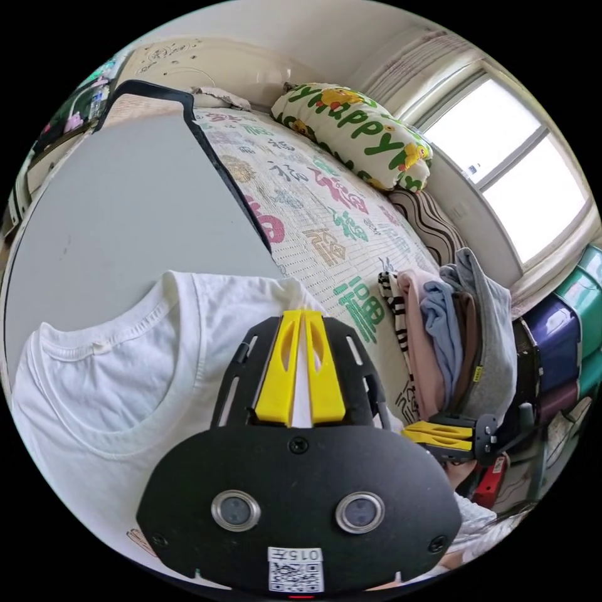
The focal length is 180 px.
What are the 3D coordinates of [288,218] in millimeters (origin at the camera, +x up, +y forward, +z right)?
(154, 283, -27)

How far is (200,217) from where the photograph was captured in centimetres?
18.7

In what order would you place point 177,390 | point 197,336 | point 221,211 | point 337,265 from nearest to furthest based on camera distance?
1. point 177,390
2. point 197,336
3. point 221,211
4. point 337,265

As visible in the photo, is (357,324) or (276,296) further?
(357,324)

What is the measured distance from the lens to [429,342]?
9.81 inches

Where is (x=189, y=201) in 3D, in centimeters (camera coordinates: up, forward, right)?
(14.7, 18.8, -16.0)

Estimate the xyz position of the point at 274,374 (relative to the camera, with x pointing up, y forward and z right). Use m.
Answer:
(-0.031, 0.076, -0.014)

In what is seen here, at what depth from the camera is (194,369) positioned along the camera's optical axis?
11.7 centimetres

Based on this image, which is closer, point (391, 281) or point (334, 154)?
point (391, 281)

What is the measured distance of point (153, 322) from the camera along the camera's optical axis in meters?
0.113

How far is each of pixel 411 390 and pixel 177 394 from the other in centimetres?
33.1

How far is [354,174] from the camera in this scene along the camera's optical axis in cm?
77.2

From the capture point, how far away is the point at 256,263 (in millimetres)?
196

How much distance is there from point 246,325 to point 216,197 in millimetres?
205

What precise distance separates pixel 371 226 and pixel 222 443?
1.777ft

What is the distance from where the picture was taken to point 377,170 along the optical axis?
0.691 meters

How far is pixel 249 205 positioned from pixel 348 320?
0.235m

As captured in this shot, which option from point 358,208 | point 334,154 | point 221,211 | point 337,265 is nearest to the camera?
point 221,211

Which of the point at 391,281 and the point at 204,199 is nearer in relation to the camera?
the point at 204,199

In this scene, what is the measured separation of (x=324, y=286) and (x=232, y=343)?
15.5 cm

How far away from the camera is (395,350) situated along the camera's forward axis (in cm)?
27.2

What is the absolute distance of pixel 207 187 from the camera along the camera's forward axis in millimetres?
216

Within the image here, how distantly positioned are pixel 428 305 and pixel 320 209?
0.938 feet
